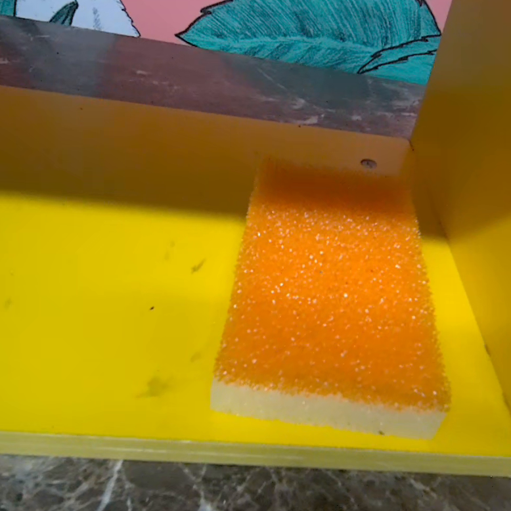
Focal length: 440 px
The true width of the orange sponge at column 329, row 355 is 0.066 m.
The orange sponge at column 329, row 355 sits 0.132 m from the camera.
